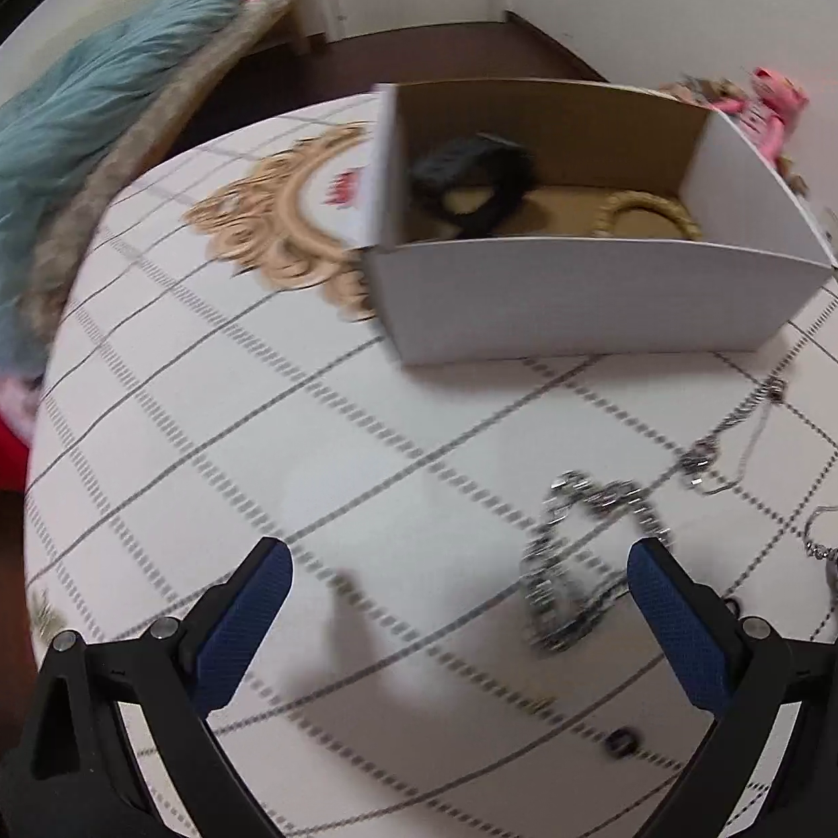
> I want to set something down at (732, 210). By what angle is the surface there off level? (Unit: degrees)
88°
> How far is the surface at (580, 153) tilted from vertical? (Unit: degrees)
4°
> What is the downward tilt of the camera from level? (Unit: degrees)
68°
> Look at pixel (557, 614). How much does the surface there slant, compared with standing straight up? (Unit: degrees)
88°
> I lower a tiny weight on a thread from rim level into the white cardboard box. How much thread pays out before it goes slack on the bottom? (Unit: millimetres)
68 mm
